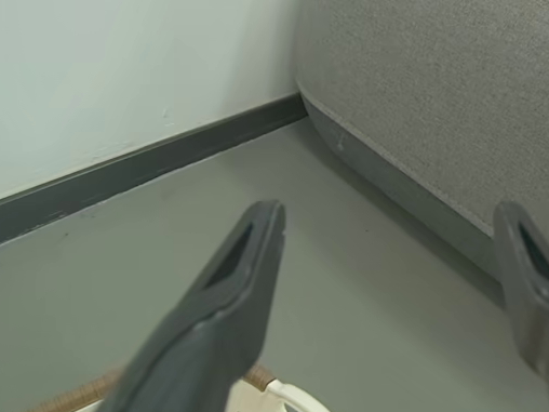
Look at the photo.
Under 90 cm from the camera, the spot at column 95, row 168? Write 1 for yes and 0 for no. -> 1
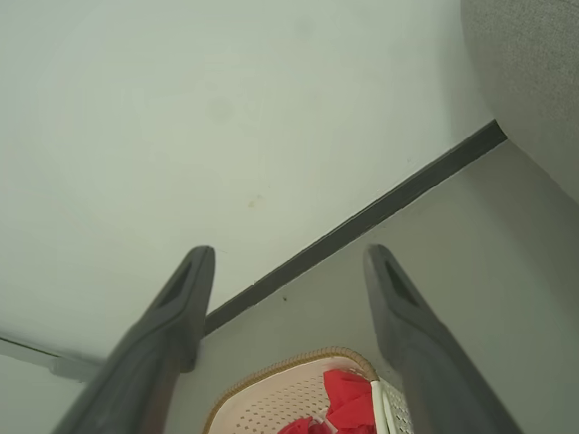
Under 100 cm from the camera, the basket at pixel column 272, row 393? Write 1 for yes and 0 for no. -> 1
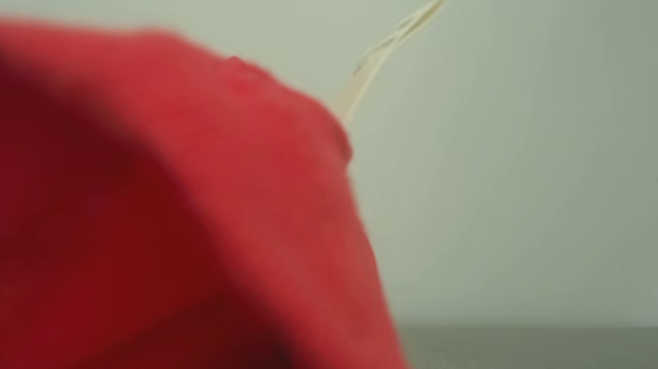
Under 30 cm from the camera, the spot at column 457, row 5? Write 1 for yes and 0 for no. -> 0
